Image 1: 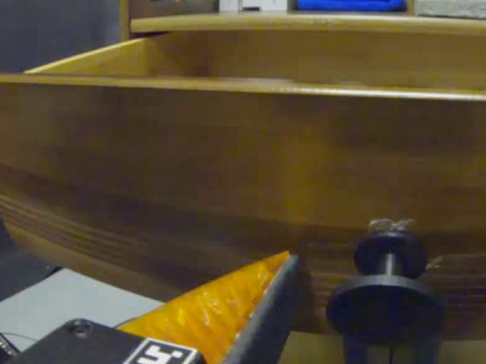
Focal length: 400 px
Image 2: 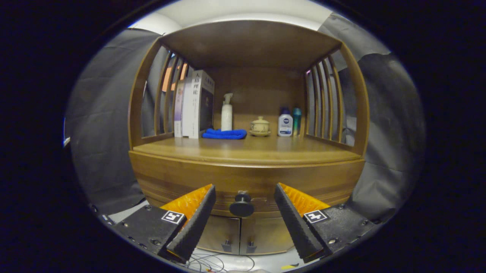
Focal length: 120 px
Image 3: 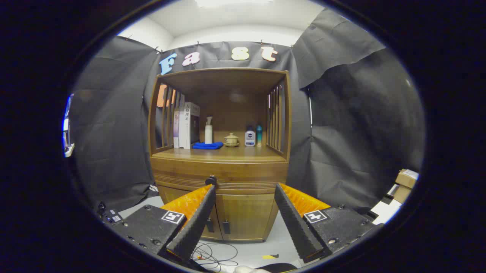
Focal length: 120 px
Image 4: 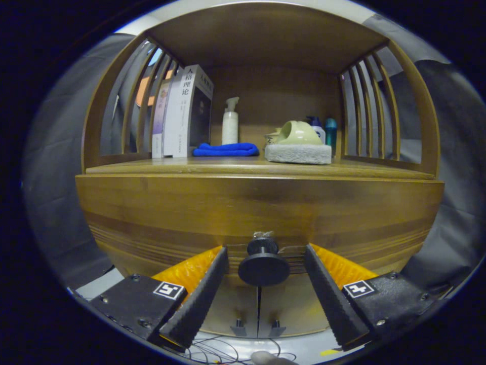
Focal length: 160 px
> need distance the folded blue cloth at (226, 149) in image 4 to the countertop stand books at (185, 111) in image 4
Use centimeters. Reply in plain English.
Estimated: 14.0 centimeters.
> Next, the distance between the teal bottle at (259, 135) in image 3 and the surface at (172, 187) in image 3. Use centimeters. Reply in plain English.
About 57.8 centimeters apart.
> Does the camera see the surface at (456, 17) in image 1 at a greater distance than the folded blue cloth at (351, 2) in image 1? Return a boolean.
false
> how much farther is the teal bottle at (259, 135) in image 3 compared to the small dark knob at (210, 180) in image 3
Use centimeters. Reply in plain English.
Something like 37.9 centimeters.
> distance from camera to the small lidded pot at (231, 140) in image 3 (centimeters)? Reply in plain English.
Close to 68.1 centimeters.
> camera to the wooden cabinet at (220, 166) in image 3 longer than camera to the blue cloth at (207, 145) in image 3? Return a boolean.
false
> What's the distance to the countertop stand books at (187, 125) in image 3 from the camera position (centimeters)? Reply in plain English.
I'd estimate 57.2 centimeters.
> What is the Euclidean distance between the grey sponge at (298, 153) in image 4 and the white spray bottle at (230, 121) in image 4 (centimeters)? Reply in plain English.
~32.5 centimeters
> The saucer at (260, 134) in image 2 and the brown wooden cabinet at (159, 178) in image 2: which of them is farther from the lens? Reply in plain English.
the saucer
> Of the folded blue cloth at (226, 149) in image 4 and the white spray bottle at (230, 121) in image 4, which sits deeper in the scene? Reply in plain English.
The white spray bottle, by depth.
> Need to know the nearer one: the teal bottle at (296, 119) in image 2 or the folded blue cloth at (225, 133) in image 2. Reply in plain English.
The folded blue cloth is nearer.
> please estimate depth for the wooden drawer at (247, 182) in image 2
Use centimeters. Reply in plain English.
It's 18.8 centimeters away.
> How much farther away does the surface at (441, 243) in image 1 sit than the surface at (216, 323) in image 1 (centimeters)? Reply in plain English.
Something like 2.4 centimeters.
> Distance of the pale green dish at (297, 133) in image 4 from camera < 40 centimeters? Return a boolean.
true
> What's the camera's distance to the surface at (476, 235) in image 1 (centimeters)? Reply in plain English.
I'd estimate 13.2 centimeters.
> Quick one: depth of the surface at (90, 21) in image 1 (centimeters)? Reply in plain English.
Somewhere near 110.6 centimeters.
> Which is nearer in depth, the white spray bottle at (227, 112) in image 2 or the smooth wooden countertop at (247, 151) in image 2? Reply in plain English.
It's the smooth wooden countertop.
